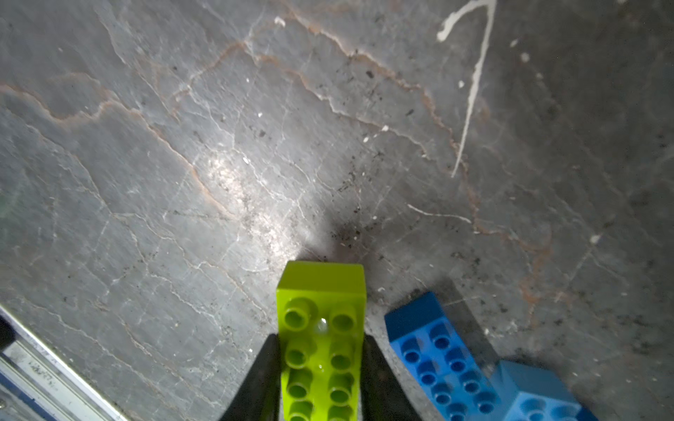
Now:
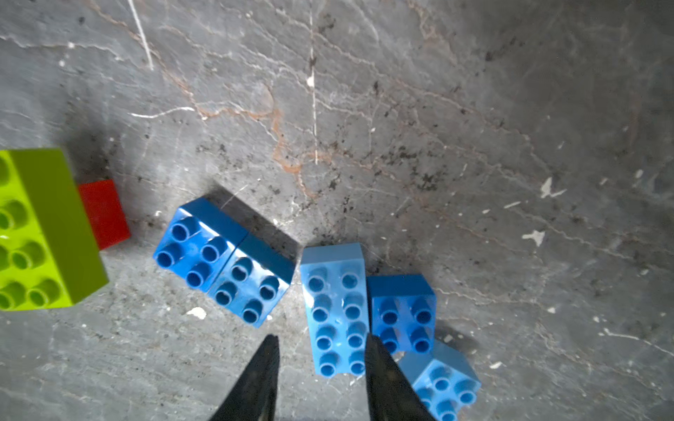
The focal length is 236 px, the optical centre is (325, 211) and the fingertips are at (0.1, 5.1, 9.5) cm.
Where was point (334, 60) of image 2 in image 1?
[628, 230]
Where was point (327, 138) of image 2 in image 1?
[578, 286]
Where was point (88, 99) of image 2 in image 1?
[373, 178]
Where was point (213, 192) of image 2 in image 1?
[445, 291]
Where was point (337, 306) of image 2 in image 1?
out of view
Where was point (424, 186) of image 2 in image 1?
[638, 350]
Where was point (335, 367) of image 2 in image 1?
out of view
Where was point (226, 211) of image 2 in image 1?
[446, 309]
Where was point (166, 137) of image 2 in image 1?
[429, 234]
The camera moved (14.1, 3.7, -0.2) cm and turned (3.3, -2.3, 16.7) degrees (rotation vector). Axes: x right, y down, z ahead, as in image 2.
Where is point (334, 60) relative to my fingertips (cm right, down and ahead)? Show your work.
In image 1: (628, 230)
Lens distortion: small
Corrected for the turn = (628, 230) rotated by (-3.3, 2.3, -16.7) degrees = (647, 151)
Shift in x = 647 − 334 = 313 px
Pixels from centre = 647 − 325 = 322 px
Depth = (focal length × move right − pixels from centre × move ahead) ÷ shift = (236 × 14.1 − 322 × (-0.2)) ÷ 313 = (3327.6 − (-64.4)) ÷ 313 = 3392 ÷ 313 = 10.8 cm
Right of the camera ≈ 0.4 cm
Down from the camera ≈ -6.5 cm
From the fingertips = (right, down, depth) − fingertips = (0.4, -6.5, 10.8) − (0.1, 5.1, 9.5) = (0.3, -11.6, 1.3) cm
If I closed now, would that point be between the fingertips? no
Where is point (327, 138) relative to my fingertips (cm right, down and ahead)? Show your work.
In image 1: (578, 286)
Lens distortion: small
Corrected for the turn = (578, 286) rotated by (-3.3, 2.3, -16.7) degrees = (616, 222)
Shift in x = 616 − 327 = 289 px
Pixels from centre = 616 − 325 = 291 px
Depth = (focal length × move right − pixels from centre × move ahead) ÷ shift = (236 × 14.1 − 291 × (-0.2)) ÷ 289 = (3327.6 − (-58.2)) ÷ 289 = 3385.8 ÷ 289 = 11.7 cm
Right of the camera ≈ 0.1 cm
Down from the camera ≈ -3.3 cm
From the fingertips = (right, down, depth) − fingertips = (0.1, -3.3, 11.7) − (0.1, 5.1, 9.5) = (0.0, -8.4, 2.2) cm
If I closed now, would that point be between the fingertips? no
